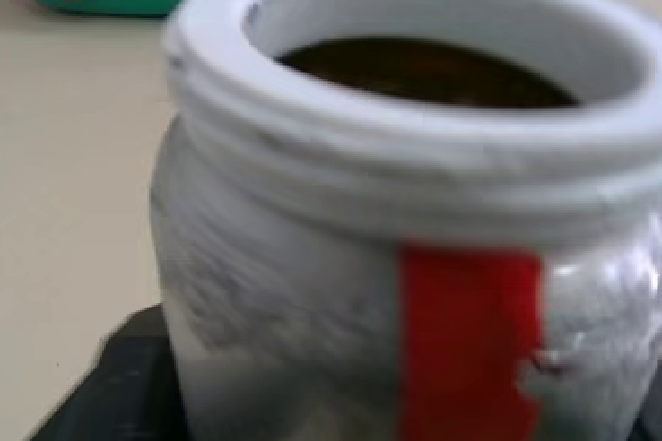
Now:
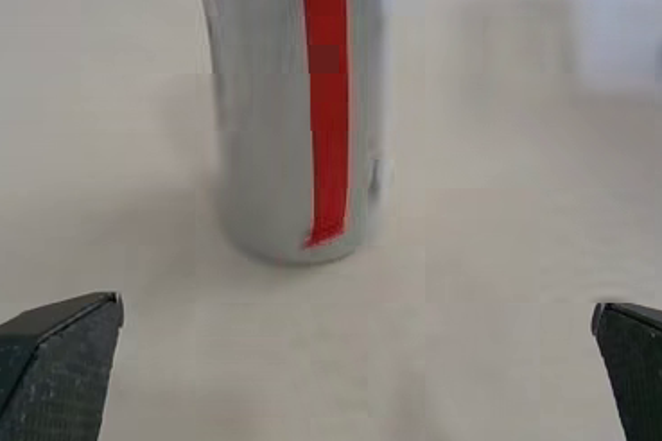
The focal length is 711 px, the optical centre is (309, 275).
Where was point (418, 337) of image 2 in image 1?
out of view
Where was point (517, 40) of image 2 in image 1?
hidden
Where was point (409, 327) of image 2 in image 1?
out of view
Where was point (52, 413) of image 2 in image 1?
on the gripper
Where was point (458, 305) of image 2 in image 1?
out of view
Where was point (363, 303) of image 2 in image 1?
out of view
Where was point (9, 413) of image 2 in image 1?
on the gripper
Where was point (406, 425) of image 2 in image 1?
out of view
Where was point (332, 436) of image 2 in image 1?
out of view
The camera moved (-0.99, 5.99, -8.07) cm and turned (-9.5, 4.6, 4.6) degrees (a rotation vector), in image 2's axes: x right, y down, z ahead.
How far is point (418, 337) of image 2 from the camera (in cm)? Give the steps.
Same point in image 1: out of view, so can't triangulate
Estimated depth: about 19.3 cm
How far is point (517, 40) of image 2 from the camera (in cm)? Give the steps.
Same point in image 1: hidden, so can't triangulate
Estimated depth: about 30.1 cm
